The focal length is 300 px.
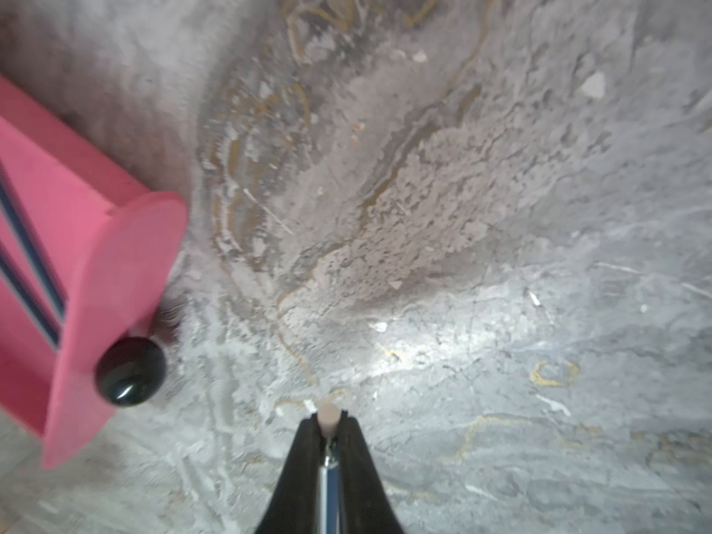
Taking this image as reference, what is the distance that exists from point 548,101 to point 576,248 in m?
0.042

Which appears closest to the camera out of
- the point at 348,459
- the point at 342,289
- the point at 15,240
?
the point at 348,459

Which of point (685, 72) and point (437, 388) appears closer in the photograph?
point (685, 72)

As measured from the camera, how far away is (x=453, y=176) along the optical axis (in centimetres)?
10.0

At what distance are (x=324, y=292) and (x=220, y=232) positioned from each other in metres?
0.053

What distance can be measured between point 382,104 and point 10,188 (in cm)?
18.5

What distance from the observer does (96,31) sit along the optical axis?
0.358 ft

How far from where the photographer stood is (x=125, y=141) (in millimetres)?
123

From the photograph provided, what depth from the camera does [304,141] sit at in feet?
0.349

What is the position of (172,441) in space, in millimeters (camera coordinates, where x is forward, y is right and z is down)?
(192, -124, 109)

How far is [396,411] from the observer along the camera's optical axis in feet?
0.451

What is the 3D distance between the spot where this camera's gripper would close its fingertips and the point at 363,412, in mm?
50

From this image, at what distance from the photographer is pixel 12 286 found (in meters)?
0.154

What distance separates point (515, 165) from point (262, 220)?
9.2 cm

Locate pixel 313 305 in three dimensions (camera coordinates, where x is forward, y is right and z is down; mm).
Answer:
(129, -19, 15)

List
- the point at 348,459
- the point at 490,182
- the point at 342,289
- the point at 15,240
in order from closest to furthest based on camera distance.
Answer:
the point at 348,459 → the point at 490,182 → the point at 342,289 → the point at 15,240

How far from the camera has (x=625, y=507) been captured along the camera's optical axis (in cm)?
12.5

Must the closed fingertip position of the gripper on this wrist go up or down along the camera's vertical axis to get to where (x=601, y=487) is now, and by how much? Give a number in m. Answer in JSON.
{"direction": "down", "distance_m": 0.029}

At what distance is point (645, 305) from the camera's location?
0.100 meters

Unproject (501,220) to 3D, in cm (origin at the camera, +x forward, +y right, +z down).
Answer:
(10.1, 4.6, -1.4)

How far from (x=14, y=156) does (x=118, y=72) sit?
0.070m

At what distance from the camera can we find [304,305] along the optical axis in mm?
130

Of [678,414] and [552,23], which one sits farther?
[678,414]

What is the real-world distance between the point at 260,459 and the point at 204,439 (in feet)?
0.131

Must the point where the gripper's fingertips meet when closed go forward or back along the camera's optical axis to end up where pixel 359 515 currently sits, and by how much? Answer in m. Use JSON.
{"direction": "back", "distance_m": 0.036}

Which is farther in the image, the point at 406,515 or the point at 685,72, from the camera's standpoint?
the point at 406,515

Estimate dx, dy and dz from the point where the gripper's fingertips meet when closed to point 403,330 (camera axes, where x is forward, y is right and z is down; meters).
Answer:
(0.027, 0.026, -0.026)
